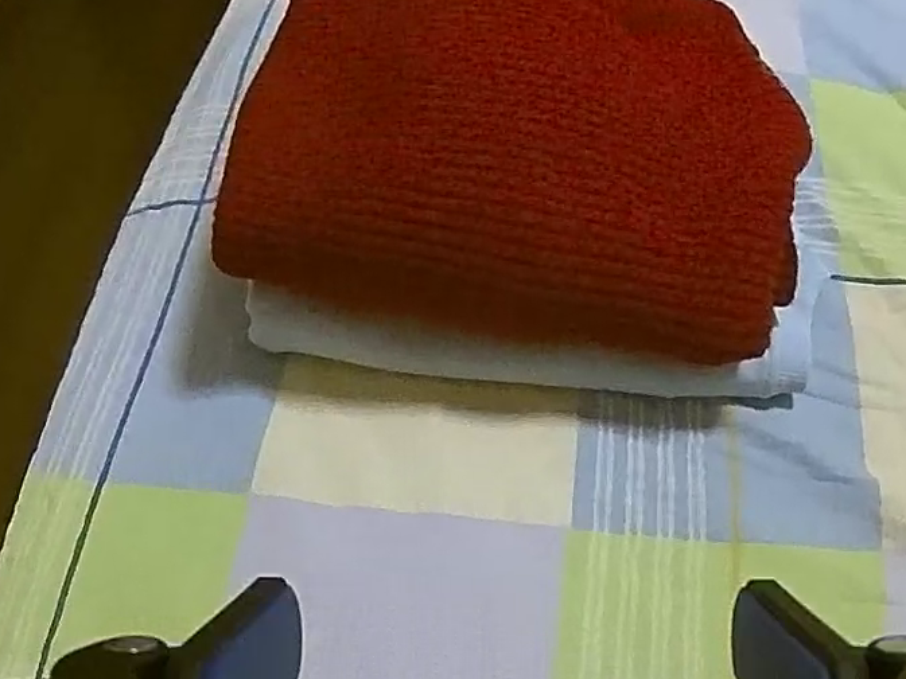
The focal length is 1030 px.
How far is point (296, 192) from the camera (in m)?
0.394
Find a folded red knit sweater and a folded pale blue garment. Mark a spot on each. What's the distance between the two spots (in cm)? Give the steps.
Folded red knit sweater: at (510, 155), depth: about 41.4 cm
Folded pale blue garment: at (539, 355), depth: about 44.2 cm
Offset in the image plane: about 8.3 cm
Depth offset = 44.2 - 41.4 = 2.8 cm
Straight-line distance = sqrt(offset in the image plane^2 + depth offset^2) = sqrt(8.3^2 + 2.8^2) = 8.8 cm
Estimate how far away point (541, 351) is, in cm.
44.2
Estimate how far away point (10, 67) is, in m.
1.258
